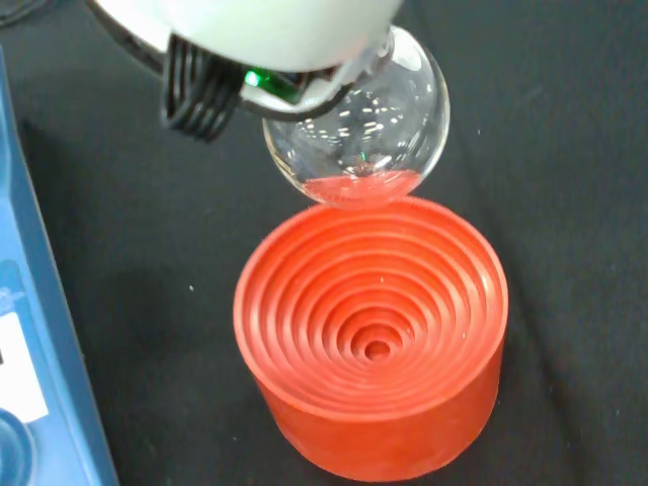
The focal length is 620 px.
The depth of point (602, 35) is 35 cm.
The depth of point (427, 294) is 23 cm.
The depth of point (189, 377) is 26 cm.
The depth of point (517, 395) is 24 cm.
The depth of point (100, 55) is 39 cm.
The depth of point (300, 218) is 24 cm.
